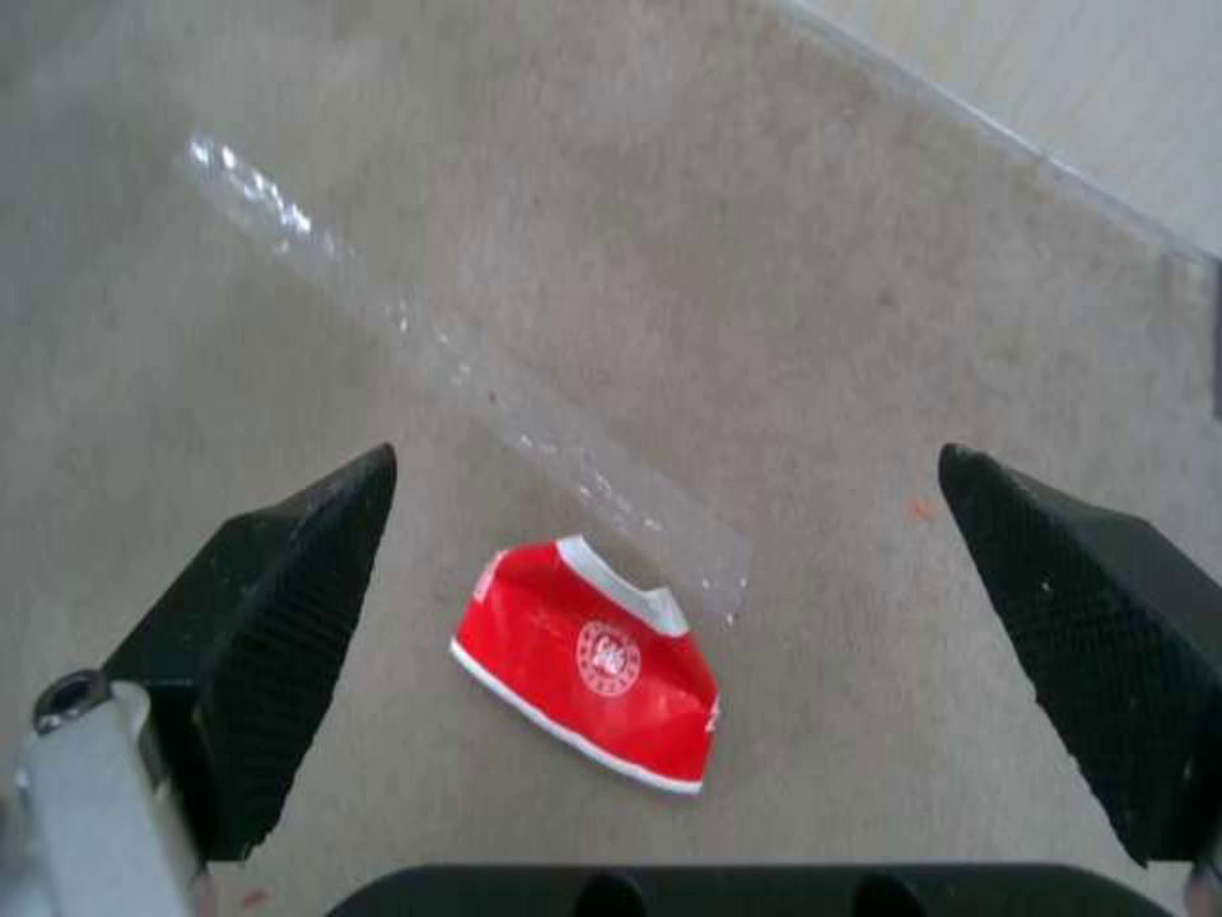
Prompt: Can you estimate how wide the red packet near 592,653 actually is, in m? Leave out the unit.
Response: 0.104

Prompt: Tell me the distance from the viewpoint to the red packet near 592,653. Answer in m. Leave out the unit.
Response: 0.391

